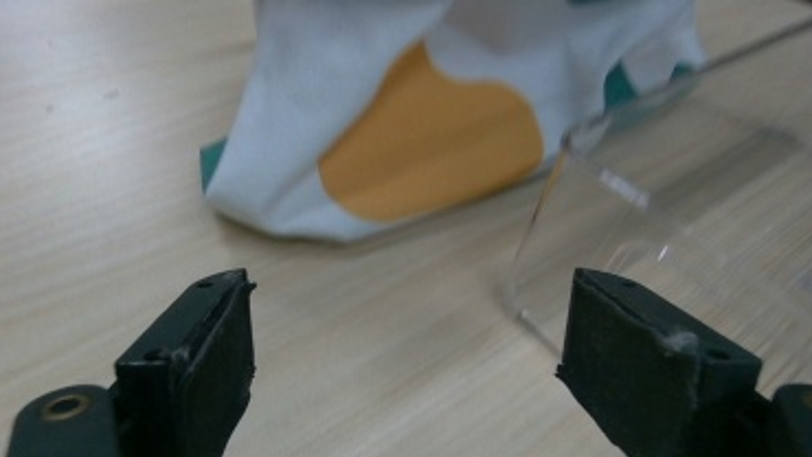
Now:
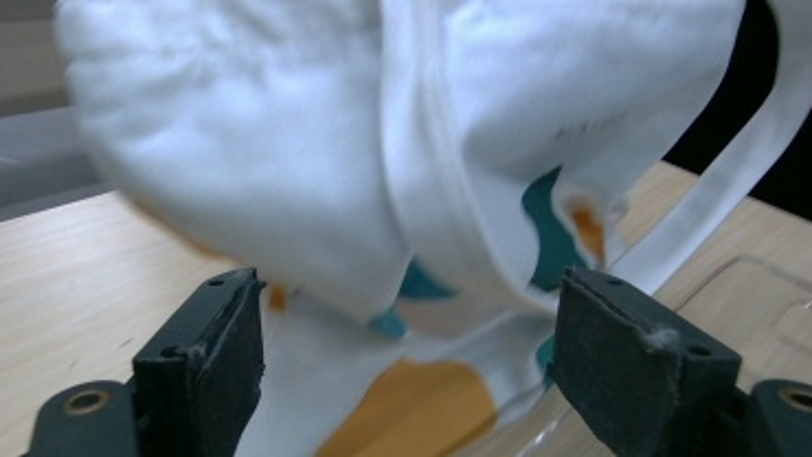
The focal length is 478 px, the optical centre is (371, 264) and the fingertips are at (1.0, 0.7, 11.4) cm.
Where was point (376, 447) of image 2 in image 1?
[396, 179]
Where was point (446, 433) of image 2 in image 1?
[478, 176]
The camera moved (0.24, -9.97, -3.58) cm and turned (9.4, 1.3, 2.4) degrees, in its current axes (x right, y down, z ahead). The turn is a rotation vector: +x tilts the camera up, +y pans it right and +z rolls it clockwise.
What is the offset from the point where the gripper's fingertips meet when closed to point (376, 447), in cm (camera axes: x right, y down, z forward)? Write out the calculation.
In image 1: (396, 179)
Lens distortion: small
Corrected for the turn = (396, 179) rotated by (-9.4, -1.3, -2.4) degrees = (383, 258)
Parallax in y = 258 - 447 = -189 px
Pixels from centre = 258 - 264 = -6 px
Depth = (focal length · move down - pixels from centre · move ahead) / parallax = (478 · (-9.97) - (-6) · (-3.58)) / (-189) = (-4765.66 - 21.48) / (-189) = -4787.14 / (-189) = 25.3 cm
Right of the camera = (x - centre x) · depth / focal length = (376 - 371) · 25.3 / 478 = 0.3 cm
Down from the camera = (y - centre y) · depth / focal length = (447 - 264) · 25.3 / 478 = 9.7 cm
Offset = (right, down, depth) - fingertips = (0.3, 9.7, 25.3) - (1.0, 0.7, 11.4) = (-0.7, 9.0, 13.9) cm
Would closing now pinch that exact spot? no
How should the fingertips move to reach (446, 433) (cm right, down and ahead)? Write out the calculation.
In image 1: (478, 176)
Lens distortion: small
Corrected for the turn = (478, 176) rotated by (-9.4, -1.3, -2.4) degrees = (463, 252)
Parallax in y = 252 - 433 = -181 px
Pixels from centre = 252 - 264 = -12 px
Depth = (focal length · move down - pixels from centre · move ahead) / parallax = (478 · (-9.97) - (-12) · (-3.58)) / (-181) = (-4765.66 - 42.96) / (-181) = -4808.62 / (-181) = 26.6 cm
Right of the camera = (x - centre x) · depth / focal length = (446 - 371) · 26.6 / 478 = 4.2 cm
Down from the camera = (y - centre y) · depth / focal length = (433 - 264) · 26.6 / 478 = 9.4 cm
Offset = (right, down, depth) - fingertips = (4.2, 9.4, 26.6) - (1.0, 0.7, 11.4) = (3.2, 8.7, 15.2) cm
Would closing now pinch that exact spot? no
